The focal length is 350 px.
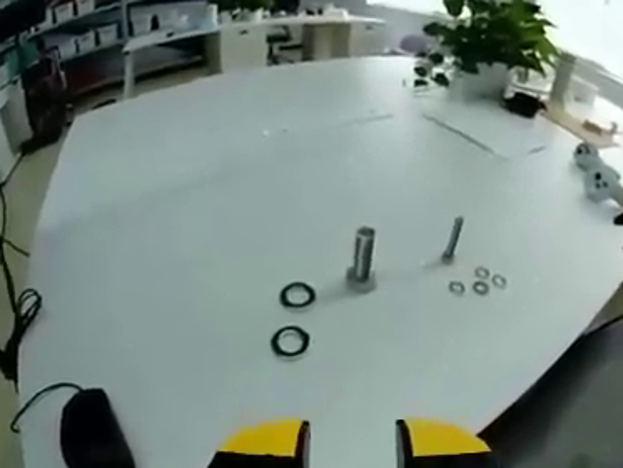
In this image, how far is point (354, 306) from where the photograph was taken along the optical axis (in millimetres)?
344

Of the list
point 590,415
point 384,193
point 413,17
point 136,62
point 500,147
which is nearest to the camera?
point 590,415

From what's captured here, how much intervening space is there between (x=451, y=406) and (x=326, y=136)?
0.53 metres

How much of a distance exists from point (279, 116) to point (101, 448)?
0.69 metres

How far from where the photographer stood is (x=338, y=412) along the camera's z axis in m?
0.26

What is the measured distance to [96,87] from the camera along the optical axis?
425.5 cm

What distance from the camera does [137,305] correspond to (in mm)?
349

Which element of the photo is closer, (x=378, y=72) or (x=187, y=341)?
(x=187, y=341)

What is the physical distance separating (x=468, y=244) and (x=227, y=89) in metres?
0.81

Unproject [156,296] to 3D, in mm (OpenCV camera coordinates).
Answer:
(-172, 65, 358)

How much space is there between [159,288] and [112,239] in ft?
0.45

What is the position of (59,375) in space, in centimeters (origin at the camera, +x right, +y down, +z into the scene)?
(-26.7, 13.6, 27.5)

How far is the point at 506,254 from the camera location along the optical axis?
0.40m

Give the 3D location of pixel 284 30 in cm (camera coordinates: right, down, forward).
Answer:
(-40.2, -263.5, 404.6)

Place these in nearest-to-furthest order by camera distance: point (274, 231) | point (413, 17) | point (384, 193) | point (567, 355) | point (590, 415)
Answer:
point (590, 415)
point (567, 355)
point (274, 231)
point (384, 193)
point (413, 17)

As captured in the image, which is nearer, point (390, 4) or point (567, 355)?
point (567, 355)

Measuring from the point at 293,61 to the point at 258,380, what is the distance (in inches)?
174.41

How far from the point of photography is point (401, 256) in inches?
15.74

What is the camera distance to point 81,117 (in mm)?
898

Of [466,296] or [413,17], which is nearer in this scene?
[466,296]

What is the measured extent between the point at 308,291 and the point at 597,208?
56.2 cm

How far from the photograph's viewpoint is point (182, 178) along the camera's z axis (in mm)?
549

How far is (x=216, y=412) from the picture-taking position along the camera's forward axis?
0.26 m
